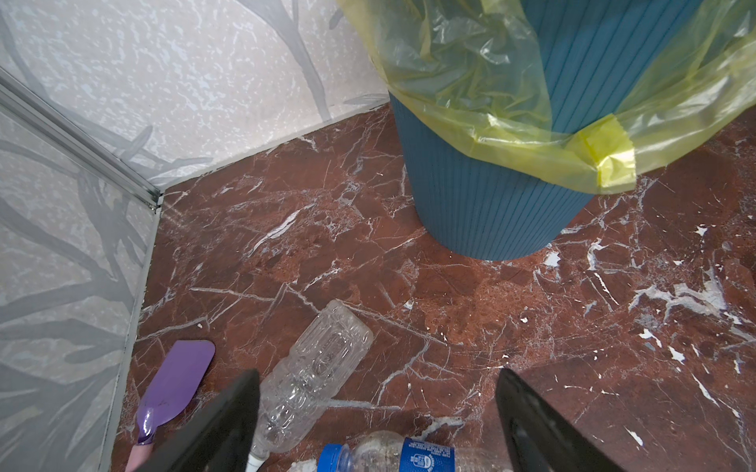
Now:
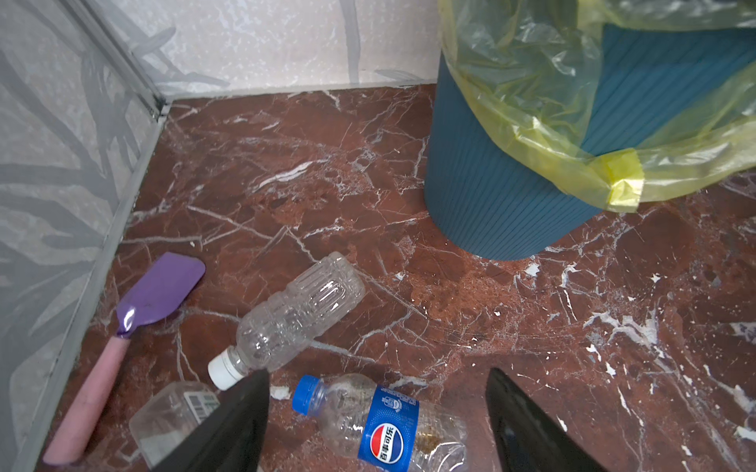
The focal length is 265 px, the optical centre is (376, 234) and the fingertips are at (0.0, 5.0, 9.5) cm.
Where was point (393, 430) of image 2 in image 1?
out of view
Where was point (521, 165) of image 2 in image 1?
[494, 165]
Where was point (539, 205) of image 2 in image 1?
[532, 195]
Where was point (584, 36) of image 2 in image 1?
[505, 17]
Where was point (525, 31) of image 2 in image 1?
[441, 31]
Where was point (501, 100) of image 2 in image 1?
[447, 106]
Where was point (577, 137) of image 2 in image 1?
[543, 121]
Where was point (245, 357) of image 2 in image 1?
[259, 440]
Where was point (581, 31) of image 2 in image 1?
[500, 13]
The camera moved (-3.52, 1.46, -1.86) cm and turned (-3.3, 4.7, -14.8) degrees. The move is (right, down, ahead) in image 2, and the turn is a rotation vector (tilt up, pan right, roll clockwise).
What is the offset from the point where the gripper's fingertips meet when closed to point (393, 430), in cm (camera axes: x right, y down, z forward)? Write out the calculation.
Match in image 1: out of view, so can't triangulate
Estimated depth ≈ 21.7 cm
Right of the camera ≈ 1.4 cm
Down from the camera ≈ 15.1 cm
From the fingertips = (right, down, depth) - fingertips = (1.4, 15.1, 21.7) - (0.0, 5.0, 9.5) = (1.4, 10.1, 12.2) cm
Between the fingers? no
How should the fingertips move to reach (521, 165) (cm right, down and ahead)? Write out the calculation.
Match in image 1: (494, 165)
Lens distortion: small
Without the rotation = (494, 165) rotated by (3.3, -4.7, 14.8) degrees = (486, 181)
Shift in x = 486 - 521 = -35 px
Pixels from centre = 486 - 376 = 110 px
Depth = (focal length * move right - pixels from centre * move ahead) / shift = (265 * (-3.52) - 110 * (-1.86)) / (-35) = (-932.8 - (-204.6)) / (-35) = -728.2 / (-35) = 20.8 cm
Right of the camera ≈ 11.4 cm
Down from the camera ≈ -5.0 cm
From the fingertips = (right, down, depth) - fingertips = (11.4, -5.0, 20.8) - (0.0, 5.0, 9.5) = (11.4, -10.0, 11.3) cm
Between the fingers? no
